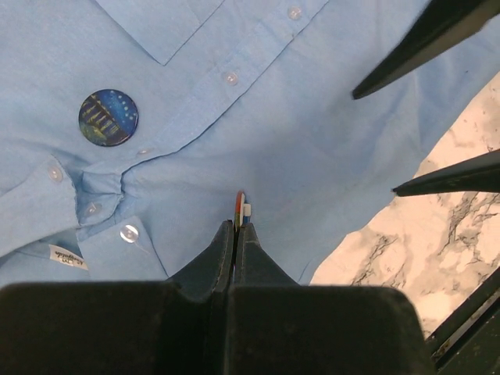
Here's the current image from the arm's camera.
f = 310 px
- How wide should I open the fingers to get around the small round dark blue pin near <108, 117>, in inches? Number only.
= 1.7
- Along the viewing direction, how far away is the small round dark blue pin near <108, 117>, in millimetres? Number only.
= 230
